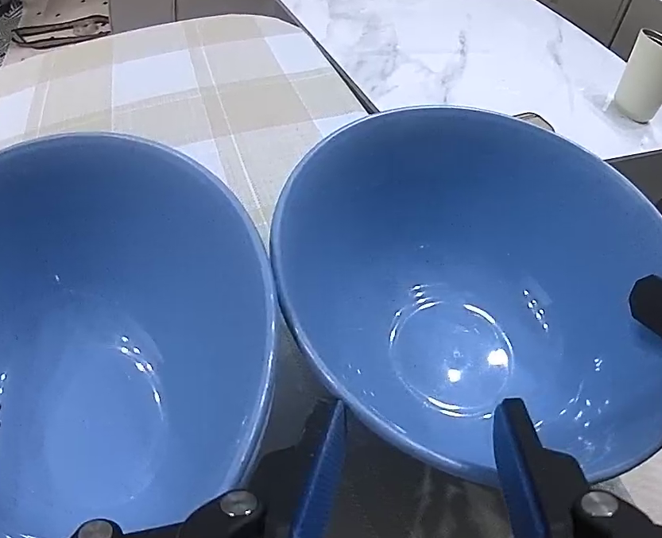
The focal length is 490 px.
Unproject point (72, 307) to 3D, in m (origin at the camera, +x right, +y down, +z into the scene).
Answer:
(-0.126, 0.017, 0.211)

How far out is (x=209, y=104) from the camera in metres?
0.41

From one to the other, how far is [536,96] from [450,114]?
61.9 centimetres

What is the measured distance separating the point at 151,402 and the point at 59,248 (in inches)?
3.30

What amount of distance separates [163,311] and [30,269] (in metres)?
0.08

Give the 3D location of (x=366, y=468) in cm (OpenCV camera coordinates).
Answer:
(1.5, 9.5, 21.9)

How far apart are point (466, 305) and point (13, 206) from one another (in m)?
0.23

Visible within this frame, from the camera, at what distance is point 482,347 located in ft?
0.72

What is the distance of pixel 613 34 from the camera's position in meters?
1.18

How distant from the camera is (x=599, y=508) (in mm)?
65

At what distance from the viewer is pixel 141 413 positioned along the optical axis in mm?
194

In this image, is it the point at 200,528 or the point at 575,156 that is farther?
the point at 575,156

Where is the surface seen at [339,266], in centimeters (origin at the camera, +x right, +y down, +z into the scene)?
(0.4, -0.1, 20.2)

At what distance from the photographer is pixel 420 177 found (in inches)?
9.06

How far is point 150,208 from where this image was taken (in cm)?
19.1

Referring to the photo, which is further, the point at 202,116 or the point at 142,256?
the point at 202,116

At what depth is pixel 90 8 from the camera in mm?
1774

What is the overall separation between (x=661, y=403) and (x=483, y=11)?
1.09m

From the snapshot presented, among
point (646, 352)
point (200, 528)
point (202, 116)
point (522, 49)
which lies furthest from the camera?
point (522, 49)

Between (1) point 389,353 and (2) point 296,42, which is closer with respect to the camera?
(1) point 389,353

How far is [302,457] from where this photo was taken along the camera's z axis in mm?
95

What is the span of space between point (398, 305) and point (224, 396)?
10.0 centimetres

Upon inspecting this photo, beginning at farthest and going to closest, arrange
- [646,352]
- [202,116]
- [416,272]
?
[202,116]
[416,272]
[646,352]
